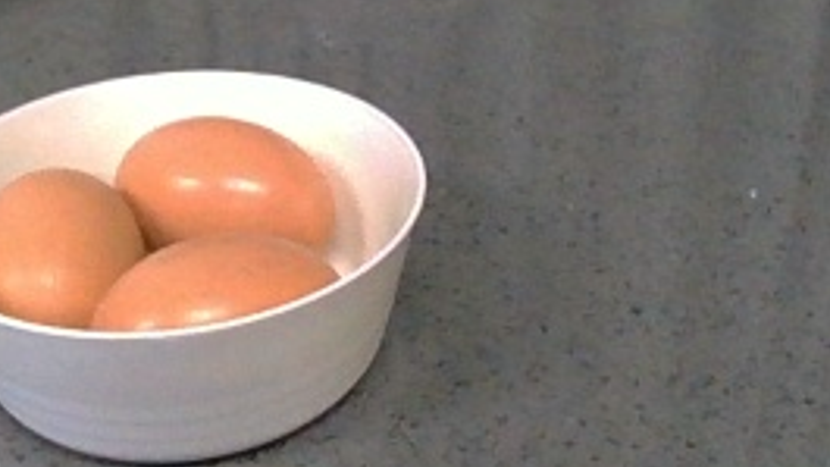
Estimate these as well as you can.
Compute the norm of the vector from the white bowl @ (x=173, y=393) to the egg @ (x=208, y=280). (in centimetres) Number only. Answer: 2.4
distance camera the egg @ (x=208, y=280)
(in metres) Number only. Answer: 0.260
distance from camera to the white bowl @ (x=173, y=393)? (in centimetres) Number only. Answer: 25.3
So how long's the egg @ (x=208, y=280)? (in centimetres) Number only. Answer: 4.8
